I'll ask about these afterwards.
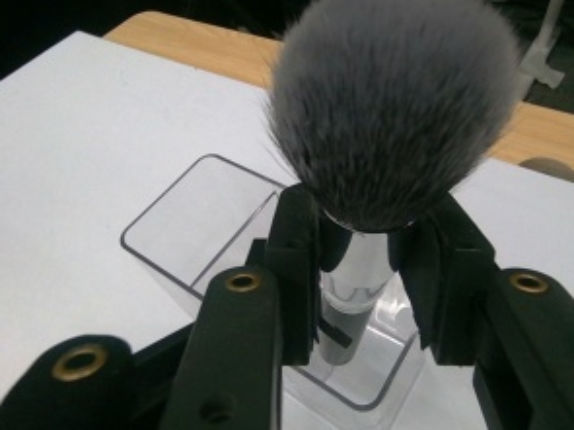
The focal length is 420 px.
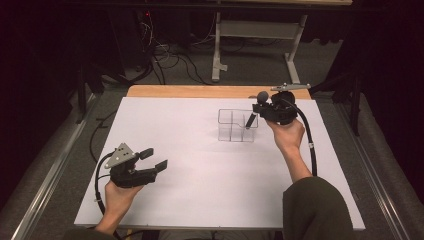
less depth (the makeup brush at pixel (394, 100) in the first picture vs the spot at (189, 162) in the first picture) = makeup brush at pixel (394, 100) in the first picture
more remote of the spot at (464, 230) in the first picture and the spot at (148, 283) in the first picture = spot at (148, 283) in the first picture
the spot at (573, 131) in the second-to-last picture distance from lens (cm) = 33.4
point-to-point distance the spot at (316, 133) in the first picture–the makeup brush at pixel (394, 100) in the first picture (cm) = 1.3
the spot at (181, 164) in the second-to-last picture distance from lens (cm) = 36.4
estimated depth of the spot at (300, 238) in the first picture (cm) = 8.3
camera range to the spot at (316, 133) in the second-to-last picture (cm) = 6.6
